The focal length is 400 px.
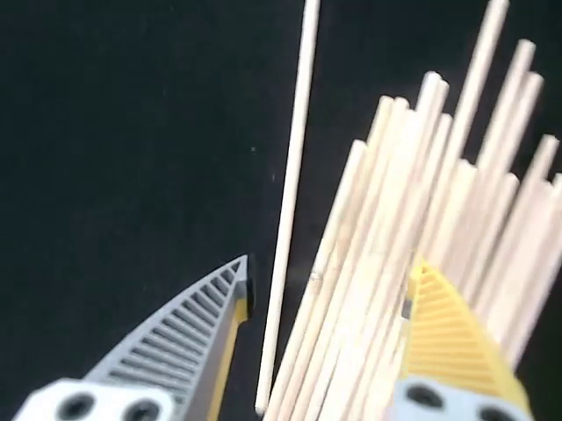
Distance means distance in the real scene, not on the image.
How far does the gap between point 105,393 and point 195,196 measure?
0.332ft

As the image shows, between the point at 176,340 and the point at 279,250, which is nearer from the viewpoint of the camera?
the point at 176,340

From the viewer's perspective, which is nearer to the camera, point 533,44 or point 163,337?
point 163,337

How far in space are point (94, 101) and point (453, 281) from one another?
0.536 feet

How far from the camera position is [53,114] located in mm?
169

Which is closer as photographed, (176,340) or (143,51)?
(176,340)

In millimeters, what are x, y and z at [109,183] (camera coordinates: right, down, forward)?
(-69, -9, 169)

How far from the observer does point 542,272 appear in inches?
6.09

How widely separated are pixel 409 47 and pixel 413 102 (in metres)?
0.021

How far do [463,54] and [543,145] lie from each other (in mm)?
46

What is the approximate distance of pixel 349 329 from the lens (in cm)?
16.4

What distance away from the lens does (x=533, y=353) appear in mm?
160

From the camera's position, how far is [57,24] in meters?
0.166

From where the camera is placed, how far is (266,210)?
0.165 metres

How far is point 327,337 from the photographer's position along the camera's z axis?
166 millimetres

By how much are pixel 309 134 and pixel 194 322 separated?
9.1 cm

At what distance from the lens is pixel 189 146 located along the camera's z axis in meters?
0.165

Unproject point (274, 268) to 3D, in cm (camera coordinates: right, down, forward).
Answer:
(0.1, 2.6, 16.6)

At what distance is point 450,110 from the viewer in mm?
155

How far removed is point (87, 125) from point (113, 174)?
0.076 ft

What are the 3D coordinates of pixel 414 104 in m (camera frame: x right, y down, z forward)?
(0.056, -0.039, 0.156)
